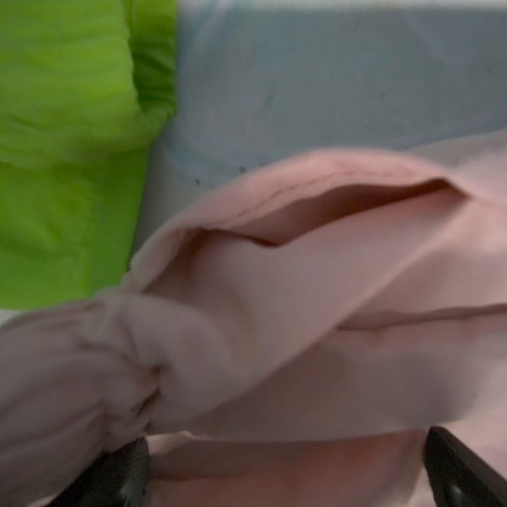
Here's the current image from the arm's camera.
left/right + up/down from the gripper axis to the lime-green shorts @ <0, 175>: Left 8.8 cm, up 7.4 cm.
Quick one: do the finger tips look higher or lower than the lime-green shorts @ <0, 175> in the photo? Lower.
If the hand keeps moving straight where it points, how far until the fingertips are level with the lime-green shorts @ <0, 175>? 3.2 cm.
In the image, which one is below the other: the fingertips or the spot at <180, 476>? The spot at <180, 476>.
